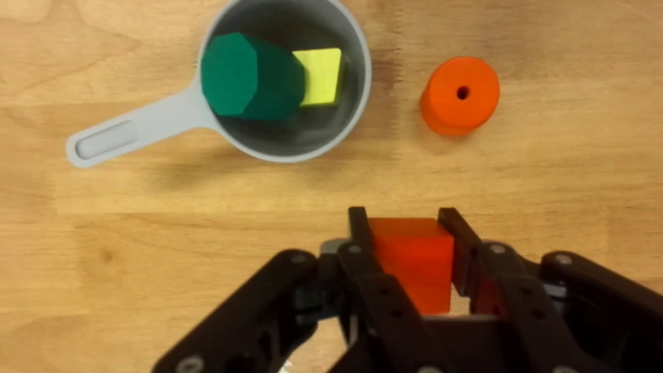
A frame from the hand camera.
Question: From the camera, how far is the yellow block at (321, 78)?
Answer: 20.4 centimetres

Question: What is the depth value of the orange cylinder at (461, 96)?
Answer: 20.5 centimetres

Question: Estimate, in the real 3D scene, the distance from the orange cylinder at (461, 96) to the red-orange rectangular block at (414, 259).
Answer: 10.6 centimetres

